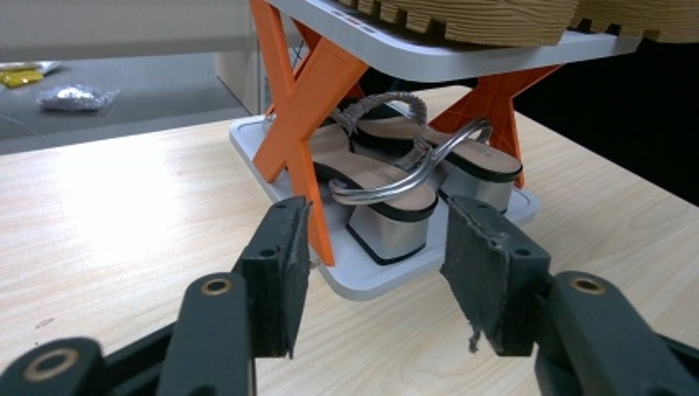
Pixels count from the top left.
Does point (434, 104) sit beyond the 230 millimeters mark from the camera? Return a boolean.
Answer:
true
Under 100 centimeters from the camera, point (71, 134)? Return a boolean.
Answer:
false
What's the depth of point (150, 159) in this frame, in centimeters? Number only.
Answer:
34.6
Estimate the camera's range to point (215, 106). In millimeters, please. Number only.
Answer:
1763
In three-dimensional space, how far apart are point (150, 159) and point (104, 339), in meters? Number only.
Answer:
0.191
